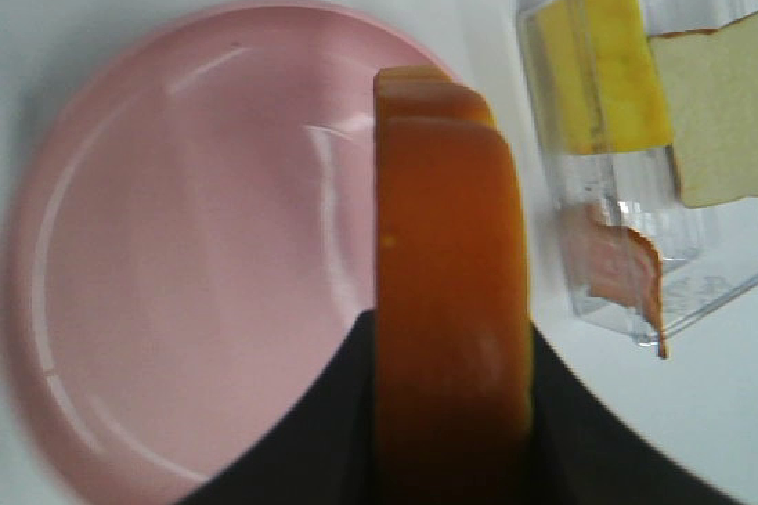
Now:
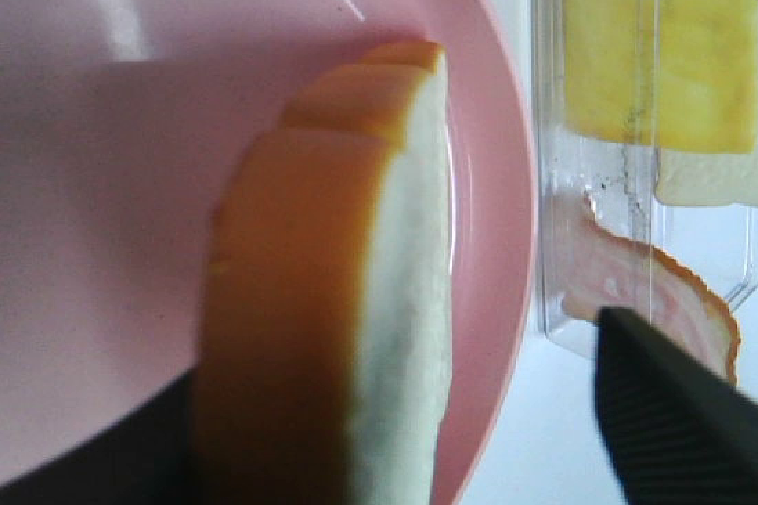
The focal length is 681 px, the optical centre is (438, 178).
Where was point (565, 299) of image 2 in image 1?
[588, 286]
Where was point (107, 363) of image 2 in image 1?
[243, 304]
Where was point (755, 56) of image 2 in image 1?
[655, 76]
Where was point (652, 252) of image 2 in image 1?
[625, 231]
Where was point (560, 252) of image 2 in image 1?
[578, 246]
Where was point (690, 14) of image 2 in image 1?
[610, 55]
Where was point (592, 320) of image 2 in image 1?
[613, 299]
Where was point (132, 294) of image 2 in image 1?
[254, 265]
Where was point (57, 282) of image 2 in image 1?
[214, 258]
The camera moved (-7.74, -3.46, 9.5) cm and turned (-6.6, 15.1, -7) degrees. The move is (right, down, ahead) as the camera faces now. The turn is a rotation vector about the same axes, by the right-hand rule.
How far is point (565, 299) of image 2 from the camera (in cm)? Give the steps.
Same point in image 1: (588, 286)
Lens distortion: small
Without the rotation = (588, 286) rotated by (6.6, -15.1, 7) degrees = (397, 211)
Parallax in x = 397 - 565 = -168 px
Pixels from centre = 397 - 438 = -41 px
Depth = (focal length * move right - pixels from centre * move ahead) / parallax = (681 * (-7.74) - (-41) * 9.5) / (-168) = (-5270.94 - (-389.5)) / (-168) = -4881.44 / (-168) = 29.1 cm
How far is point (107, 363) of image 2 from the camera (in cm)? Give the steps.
Same point in image 1: (243, 304)
Lens distortion: small
Without the rotation = (243, 304) rotated by (6.6, -15.1, 7) degrees = (21, 195)
Parallax in y = 195 - 363 = -168 px
Pixels from centre = 195 - 178 = 17 px
Depth = (focal length * move down - pixels from centre * move ahead) / parallax = (681 * (-3.46) - 17 * 9.5) / (-168) = (-2356.26 - 161.5) / (-168) = -2517.76 / (-168) = 15.0 cm
